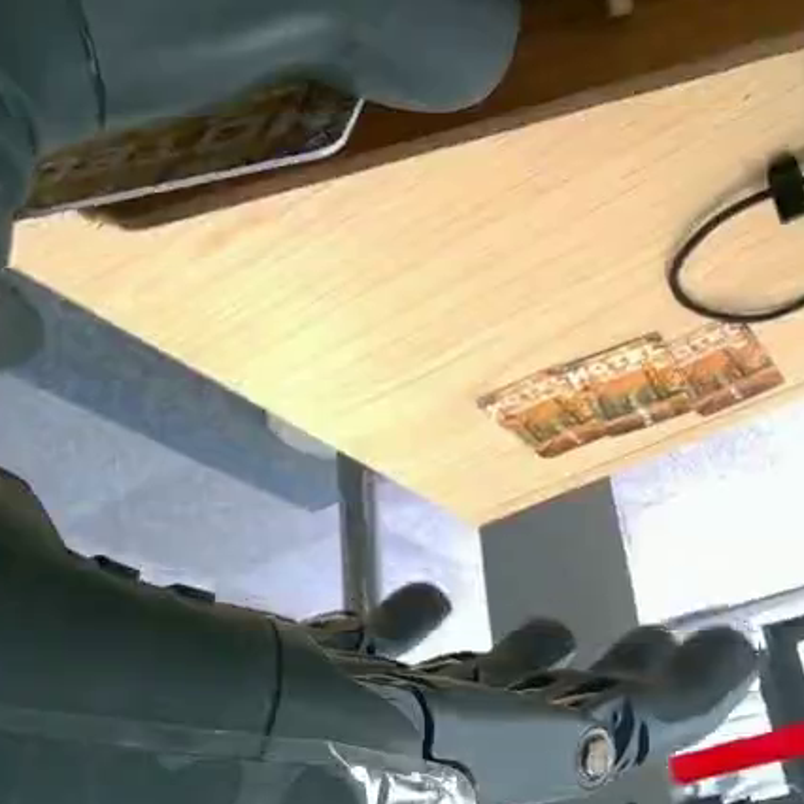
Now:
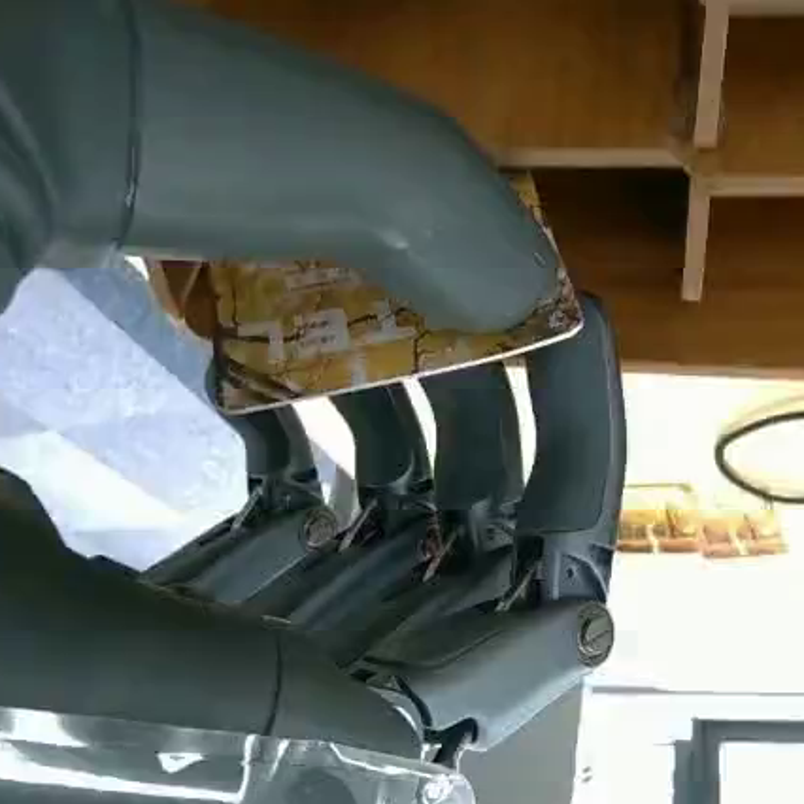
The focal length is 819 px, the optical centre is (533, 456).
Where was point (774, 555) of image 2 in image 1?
[772, 390]
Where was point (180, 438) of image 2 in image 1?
[178, 501]
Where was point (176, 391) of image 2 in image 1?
[158, 455]
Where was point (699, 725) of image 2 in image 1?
[770, 631]
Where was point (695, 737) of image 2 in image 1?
[769, 642]
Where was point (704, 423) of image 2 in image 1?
[647, 250]
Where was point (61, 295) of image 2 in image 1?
[13, 393]
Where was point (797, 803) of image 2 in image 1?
out of view
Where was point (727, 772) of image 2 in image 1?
out of view
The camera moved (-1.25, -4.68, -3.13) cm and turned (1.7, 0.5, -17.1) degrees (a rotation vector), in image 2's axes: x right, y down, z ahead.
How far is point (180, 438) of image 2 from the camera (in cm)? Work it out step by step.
In image 1: (178, 501)
Lens distortion: small
Corrected for the turn = (178, 501) rotated by (-1.7, -0.5, 17.1) degrees = (168, 417)
Disparity in y = 417 − 438 = -21 px
Pixels from centre = 417 − 456 = -39 px
Depth = (focal length × move down − pixels from centre × move ahead) ÷ disparity = (819 × (-4.68) − (-39) × (-3.13)) ÷ (-21) = (-3832.92 − 122.07) ÷ (-21) = -3954.99 ÷ (-21) = 188.3 cm
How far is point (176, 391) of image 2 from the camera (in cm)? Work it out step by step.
In image 1: (158, 455)
Lens distortion: small
Corrected for the turn = (158, 455) rotated by (-1.7, -0.5, 17.1) degrees = (163, 367)
Disparity in y = 367 − 391 = -24 px
Pixels from centre = 367 − 456 = -89 px
Depth = (focal length × move down − pixels from centre × move ahead) ÷ disparity = (819 × (-4.68) − (-89) × (-3.13)) ÷ (-24) = (-3832.92 − 278.57) ÷ (-24) = -4111.49 ÷ (-24) = 171.3 cm
